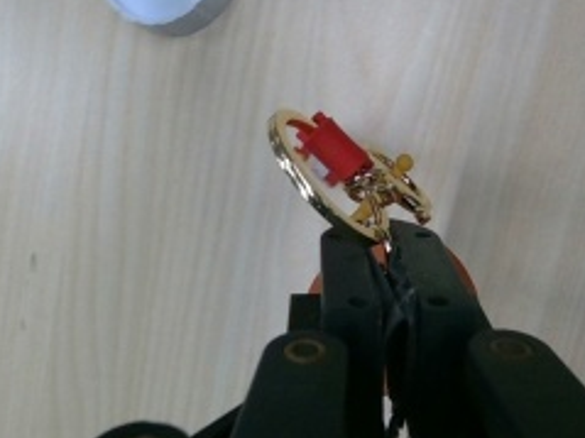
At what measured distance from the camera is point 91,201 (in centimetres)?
25.4

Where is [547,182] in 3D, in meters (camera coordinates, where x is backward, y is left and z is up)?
(-0.184, -0.091, 0.013)

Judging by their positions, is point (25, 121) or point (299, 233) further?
point (25, 121)

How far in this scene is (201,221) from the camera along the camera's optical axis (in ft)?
0.769

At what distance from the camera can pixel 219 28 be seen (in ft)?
0.734

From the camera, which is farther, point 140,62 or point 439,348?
point 140,62

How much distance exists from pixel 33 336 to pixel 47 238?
0.051 meters

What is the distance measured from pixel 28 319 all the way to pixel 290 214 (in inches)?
5.92

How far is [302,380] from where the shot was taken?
66 millimetres

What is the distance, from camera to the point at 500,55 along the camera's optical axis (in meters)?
0.186

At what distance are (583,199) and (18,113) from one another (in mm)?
252

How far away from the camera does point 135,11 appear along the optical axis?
0.727ft

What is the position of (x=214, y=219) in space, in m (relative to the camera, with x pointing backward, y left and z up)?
(-0.232, 0.033, 0.000)

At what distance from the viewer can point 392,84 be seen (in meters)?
0.201

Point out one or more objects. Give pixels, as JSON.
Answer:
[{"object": "red charm", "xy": [346, 167]}]

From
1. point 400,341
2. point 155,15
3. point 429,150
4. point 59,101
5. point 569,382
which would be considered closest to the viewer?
point 569,382

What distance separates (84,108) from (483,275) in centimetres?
18.9

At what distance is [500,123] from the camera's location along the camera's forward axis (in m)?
0.188
